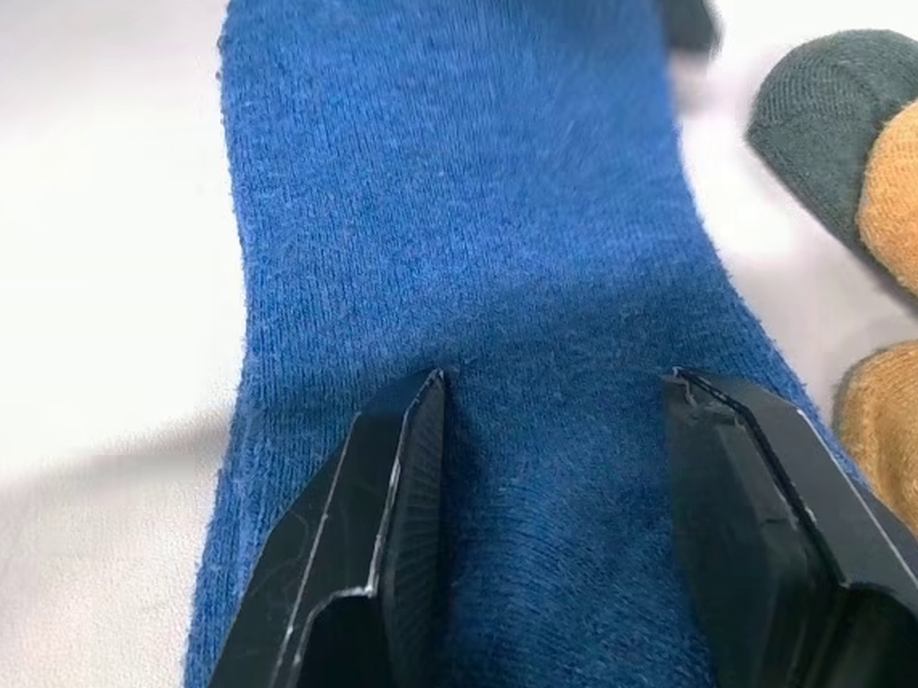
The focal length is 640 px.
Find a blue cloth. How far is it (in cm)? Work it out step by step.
Position in the image: (462, 196)
Edge pixels: (247, 322), (758, 328)
Size in pixels = √((758 − 247)² + (328 − 322)²) = 511 px
True size ≈ 8.4 cm
Depth = focal length × true size ÷ size in pixels = 640 × 8.4 ÷ 511 = 10.5 cm
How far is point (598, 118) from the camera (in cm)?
11.9
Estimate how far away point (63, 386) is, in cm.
10.2
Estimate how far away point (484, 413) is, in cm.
9.8
